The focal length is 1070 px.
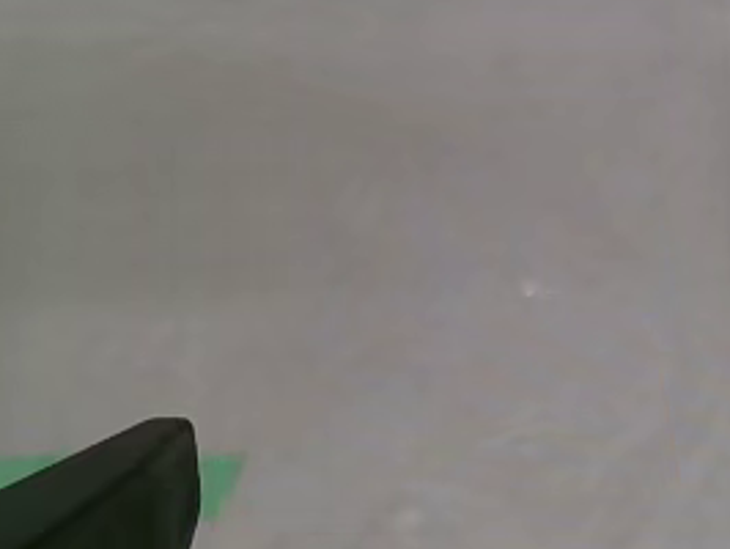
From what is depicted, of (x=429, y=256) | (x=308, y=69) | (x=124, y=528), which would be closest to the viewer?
(x=124, y=528)

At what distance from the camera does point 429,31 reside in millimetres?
368

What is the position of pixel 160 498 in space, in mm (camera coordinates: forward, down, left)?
(99, 20, 18)

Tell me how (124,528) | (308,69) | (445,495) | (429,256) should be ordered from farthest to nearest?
(308,69), (429,256), (445,495), (124,528)

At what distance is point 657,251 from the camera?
334mm

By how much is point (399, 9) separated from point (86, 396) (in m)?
0.166

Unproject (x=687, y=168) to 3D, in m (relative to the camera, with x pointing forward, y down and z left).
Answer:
(0.342, -0.035, -0.107)

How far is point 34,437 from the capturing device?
337 mm

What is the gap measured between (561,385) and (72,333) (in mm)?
154

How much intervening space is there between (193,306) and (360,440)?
0.069 meters

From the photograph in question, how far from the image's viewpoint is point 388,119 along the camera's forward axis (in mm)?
359

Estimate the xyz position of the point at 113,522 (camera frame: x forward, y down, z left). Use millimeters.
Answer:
(90, 20, 20)

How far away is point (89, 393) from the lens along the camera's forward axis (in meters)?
0.340

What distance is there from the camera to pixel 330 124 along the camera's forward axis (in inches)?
14.22

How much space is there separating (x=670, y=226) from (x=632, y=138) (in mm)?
33

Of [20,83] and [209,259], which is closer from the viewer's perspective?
[209,259]

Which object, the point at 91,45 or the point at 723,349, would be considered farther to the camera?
the point at 91,45

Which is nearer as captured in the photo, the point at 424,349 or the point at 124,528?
the point at 124,528

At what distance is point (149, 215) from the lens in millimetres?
357

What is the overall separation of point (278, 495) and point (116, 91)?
5.89 inches

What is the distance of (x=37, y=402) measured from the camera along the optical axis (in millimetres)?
341

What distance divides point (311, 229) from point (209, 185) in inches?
1.48

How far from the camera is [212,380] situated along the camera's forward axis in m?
0.337
